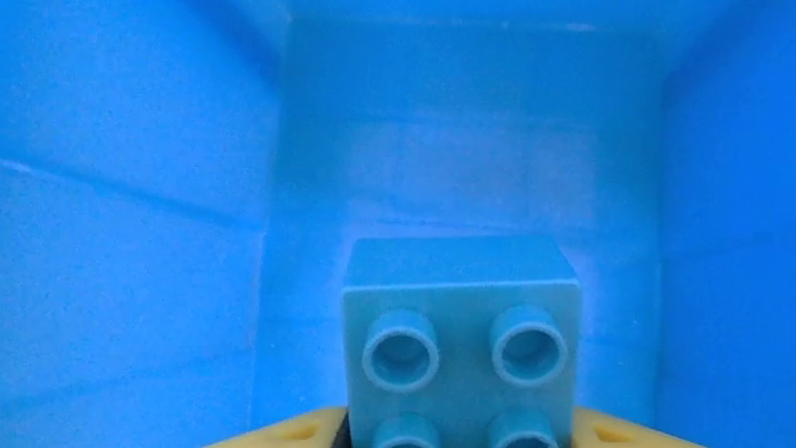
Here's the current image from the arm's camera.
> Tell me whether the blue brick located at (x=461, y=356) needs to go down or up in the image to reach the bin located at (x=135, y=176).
up
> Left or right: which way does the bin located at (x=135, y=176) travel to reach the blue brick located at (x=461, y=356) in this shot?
right
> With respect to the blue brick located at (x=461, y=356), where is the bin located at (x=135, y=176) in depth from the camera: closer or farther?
farther
